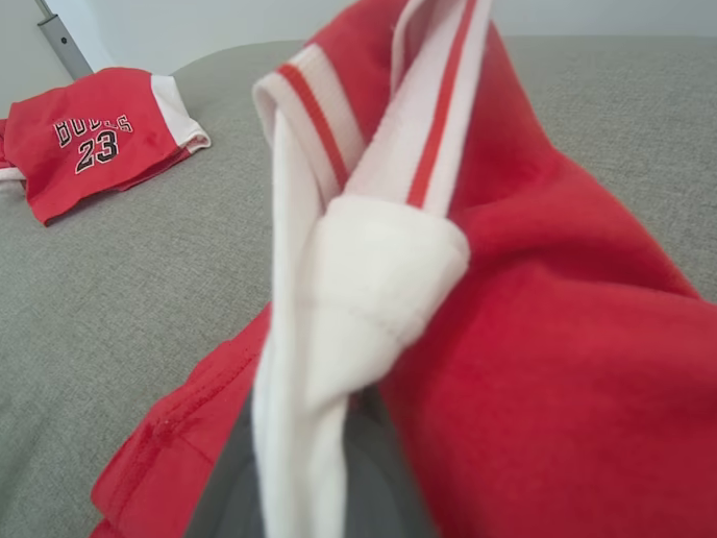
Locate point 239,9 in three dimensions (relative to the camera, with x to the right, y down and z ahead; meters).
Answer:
(-0.169, -0.362, 0.762)

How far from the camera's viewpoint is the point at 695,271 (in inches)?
6.92

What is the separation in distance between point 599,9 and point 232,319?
0.45m

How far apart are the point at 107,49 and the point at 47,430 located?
1.02 metres

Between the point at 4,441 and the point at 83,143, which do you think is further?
the point at 83,143

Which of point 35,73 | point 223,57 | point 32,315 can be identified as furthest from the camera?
point 35,73

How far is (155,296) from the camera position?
25.9 centimetres

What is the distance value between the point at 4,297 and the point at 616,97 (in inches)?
14.65

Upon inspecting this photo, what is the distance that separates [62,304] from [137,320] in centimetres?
6.9

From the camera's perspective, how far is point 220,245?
268 mm

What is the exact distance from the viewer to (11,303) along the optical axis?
314 mm

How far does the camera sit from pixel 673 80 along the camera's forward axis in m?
0.26

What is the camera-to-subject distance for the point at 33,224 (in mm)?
372

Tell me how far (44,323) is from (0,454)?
0.08 m

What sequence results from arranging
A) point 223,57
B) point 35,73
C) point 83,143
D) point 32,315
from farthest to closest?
point 35,73, point 223,57, point 83,143, point 32,315

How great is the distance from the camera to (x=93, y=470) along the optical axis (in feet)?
0.67

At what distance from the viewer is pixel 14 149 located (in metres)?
0.39

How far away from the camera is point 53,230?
1.155 feet

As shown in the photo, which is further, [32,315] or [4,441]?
[32,315]

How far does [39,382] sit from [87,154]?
196 mm

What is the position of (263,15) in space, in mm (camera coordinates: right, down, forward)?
(-131, -344, 740)

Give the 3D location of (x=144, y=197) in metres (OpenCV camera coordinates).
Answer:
(-0.139, -0.046, 0.336)
